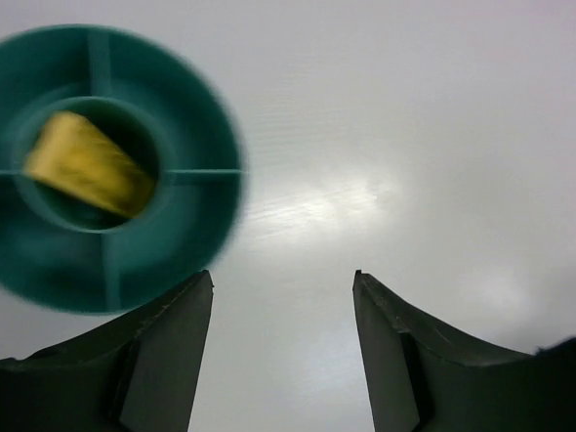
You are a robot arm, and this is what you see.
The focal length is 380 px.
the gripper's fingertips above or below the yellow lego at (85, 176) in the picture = below
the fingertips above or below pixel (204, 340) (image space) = above
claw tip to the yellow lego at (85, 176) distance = 0.116 m
